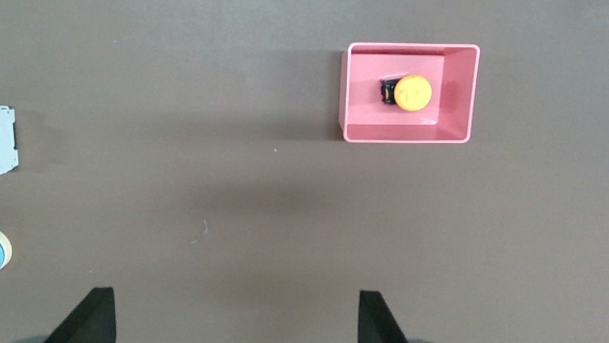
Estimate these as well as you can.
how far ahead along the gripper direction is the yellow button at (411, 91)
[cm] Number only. 28.8
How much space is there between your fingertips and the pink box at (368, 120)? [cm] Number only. 40.4
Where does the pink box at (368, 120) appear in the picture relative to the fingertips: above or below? above
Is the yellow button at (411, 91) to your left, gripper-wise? no
